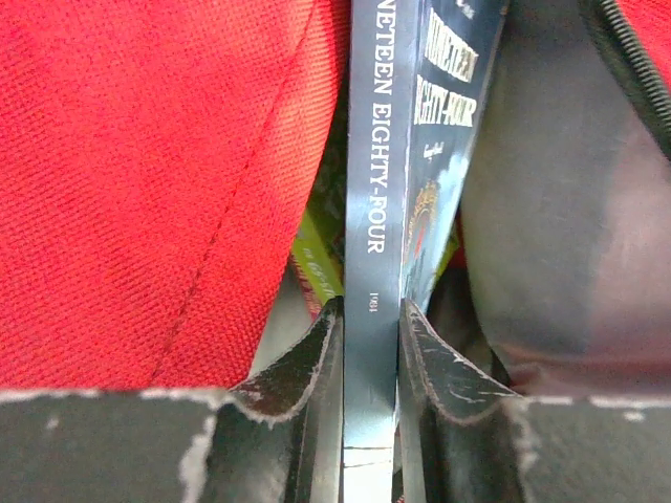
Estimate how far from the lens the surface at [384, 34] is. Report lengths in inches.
4.1 inches.
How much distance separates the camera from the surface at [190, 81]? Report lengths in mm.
121 millimetres.
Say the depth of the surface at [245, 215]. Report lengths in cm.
12.2 centimetres.
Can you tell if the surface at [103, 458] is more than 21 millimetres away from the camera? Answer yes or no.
Yes.
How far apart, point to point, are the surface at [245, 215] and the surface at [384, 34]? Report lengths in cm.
5.6 centimetres.
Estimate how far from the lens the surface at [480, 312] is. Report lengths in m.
0.298 metres.
